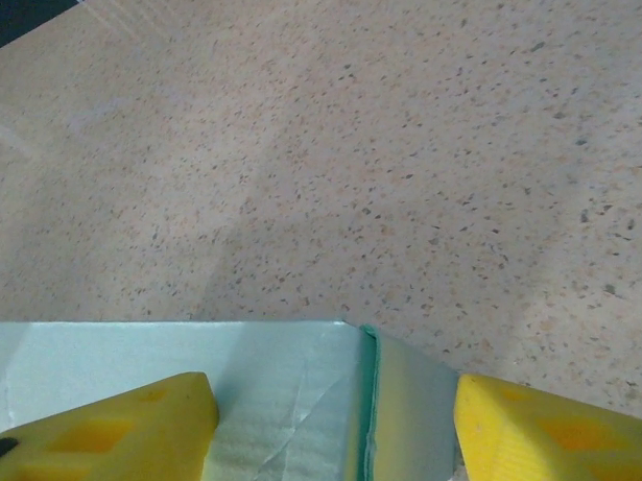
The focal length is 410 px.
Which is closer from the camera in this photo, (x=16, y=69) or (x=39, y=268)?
(x=39, y=268)

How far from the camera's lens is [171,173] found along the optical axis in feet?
0.984

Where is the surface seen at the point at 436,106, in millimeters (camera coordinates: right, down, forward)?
(63, -72, 220)

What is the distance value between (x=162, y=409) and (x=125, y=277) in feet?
0.760

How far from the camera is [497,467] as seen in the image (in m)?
0.072

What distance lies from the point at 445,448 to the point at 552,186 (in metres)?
0.119

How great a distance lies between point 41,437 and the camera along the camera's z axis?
0.214ft

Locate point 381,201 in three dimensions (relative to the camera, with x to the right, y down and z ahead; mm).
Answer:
(32, -20, 214)

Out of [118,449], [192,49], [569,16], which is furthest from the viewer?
[192,49]

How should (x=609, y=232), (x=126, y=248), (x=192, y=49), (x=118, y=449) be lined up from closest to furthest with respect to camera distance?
1. (x=118, y=449)
2. (x=609, y=232)
3. (x=126, y=248)
4. (x=192, y=49)

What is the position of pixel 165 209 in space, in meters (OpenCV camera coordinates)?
(-0.110, -0.022, 0.289)

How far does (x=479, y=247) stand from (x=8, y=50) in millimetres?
666

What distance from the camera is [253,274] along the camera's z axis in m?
0.233

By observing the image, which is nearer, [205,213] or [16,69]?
[205,213]

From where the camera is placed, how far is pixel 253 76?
300 mm

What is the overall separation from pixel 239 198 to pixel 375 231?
0.097m

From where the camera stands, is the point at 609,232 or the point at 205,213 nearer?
the point at 609,232

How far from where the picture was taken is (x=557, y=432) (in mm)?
70

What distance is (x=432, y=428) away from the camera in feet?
0.436

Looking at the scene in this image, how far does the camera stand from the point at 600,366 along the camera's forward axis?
147mm

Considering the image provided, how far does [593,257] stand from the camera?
6.36 inches

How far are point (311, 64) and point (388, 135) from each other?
9.0cm

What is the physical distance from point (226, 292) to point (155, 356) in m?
0.126
